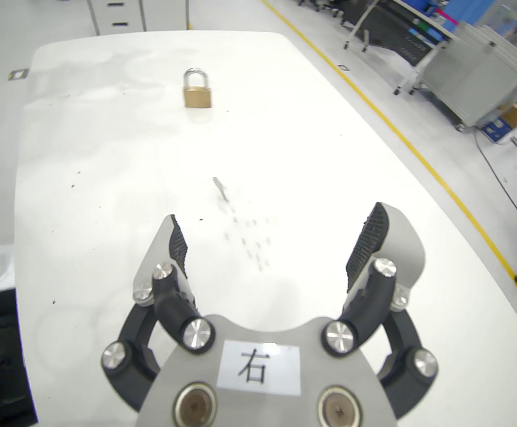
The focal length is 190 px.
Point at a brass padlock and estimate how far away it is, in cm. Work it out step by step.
Position in the image: (198, 97)
Edges: (183, 87), (209, 87)
Apparent size = 209 - 183 = 26 px
Actual size ~ 4.1 cm
Distance = focal length * actual size / apparent size = 190 * 4.1 / 26 = 30.0 cm
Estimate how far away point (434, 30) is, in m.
1.76
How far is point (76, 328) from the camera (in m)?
0.17
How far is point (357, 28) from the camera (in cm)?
230.4
